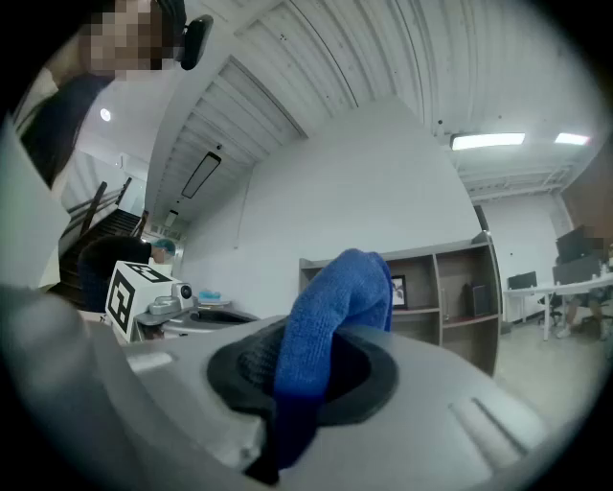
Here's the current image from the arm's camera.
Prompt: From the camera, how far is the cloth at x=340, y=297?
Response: 0.08 m

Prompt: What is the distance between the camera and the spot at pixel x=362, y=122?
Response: 1.07 m

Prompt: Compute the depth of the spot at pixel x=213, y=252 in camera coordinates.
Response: 1.88 m

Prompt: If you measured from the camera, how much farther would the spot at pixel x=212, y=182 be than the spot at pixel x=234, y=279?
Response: 0.86 m

